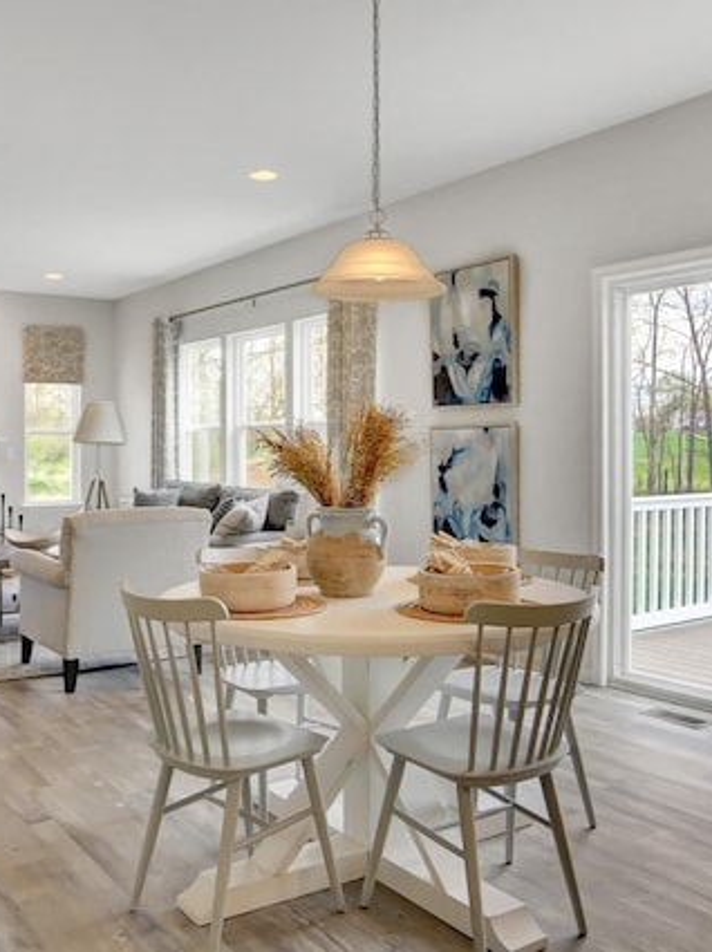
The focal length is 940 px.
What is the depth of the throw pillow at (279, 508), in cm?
648.8
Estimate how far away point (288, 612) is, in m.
2.369
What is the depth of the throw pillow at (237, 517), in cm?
627.9
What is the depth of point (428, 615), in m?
2.338
